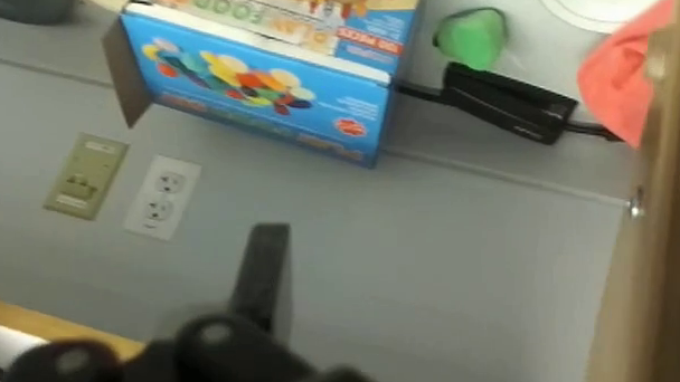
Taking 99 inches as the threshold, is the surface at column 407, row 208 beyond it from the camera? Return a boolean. false
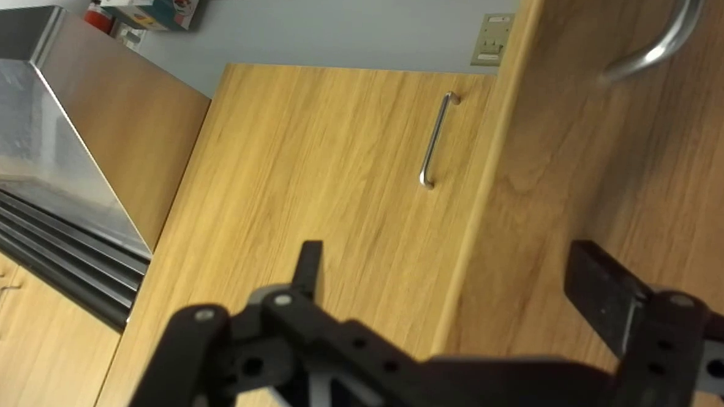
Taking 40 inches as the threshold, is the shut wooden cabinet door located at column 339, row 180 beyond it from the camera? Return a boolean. false
